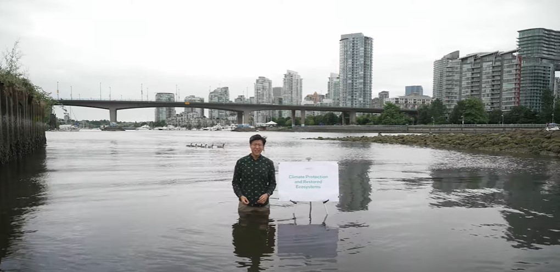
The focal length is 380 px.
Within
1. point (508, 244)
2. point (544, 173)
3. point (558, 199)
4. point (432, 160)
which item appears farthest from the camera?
point (432, 160)

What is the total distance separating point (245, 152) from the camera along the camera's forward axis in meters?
34.1

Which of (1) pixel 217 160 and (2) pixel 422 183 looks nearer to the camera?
(2) pixel 422 183

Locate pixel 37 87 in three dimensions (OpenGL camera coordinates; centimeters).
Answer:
(-2524, 505, -3978)

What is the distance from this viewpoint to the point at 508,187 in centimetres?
1333

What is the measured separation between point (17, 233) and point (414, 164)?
20441 mm

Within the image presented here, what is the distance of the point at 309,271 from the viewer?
548cm

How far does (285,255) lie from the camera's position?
20.0 feet

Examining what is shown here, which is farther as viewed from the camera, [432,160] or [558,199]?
[432,160]

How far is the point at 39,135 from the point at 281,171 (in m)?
38.3

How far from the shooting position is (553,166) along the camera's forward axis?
21016 mm

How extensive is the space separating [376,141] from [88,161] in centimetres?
4434

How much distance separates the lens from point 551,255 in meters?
6.18

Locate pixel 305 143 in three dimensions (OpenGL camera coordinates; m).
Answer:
(3.64, -1.13, -54.56)

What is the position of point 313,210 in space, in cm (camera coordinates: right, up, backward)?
(80, -180, -922)

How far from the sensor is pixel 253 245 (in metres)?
6.56

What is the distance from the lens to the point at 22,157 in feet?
81.2

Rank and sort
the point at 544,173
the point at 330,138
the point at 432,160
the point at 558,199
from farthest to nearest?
the point at 330,138 → the point at 432,160 → the point at 544,173 → the point at 558,199

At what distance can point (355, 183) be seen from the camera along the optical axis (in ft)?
47.7

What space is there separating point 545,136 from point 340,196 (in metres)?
35.3

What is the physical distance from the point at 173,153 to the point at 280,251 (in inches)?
1053

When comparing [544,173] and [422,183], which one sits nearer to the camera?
[422,183]

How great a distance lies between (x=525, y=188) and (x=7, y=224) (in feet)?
48.9
